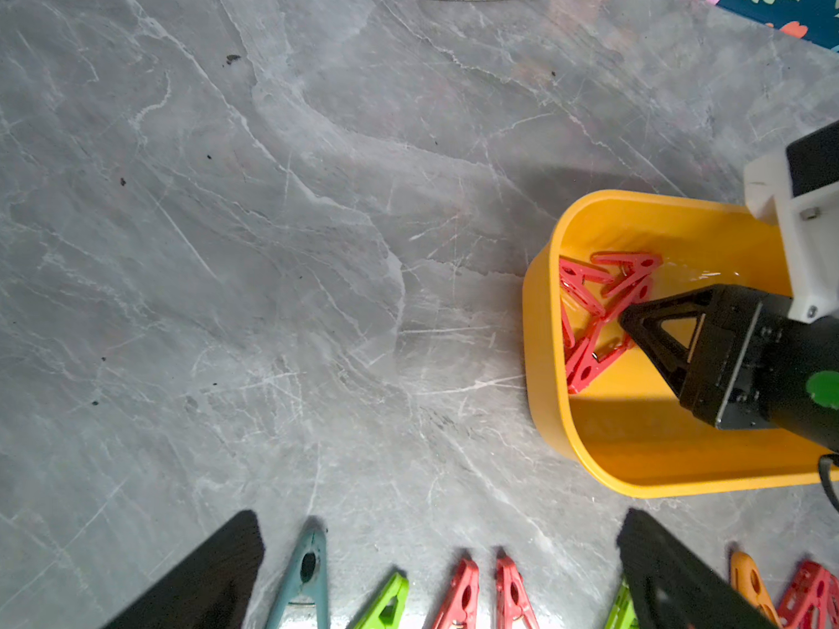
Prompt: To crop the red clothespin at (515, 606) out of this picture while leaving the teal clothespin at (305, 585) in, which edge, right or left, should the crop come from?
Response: right

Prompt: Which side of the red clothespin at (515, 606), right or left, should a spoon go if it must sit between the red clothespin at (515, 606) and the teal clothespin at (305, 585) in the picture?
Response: left

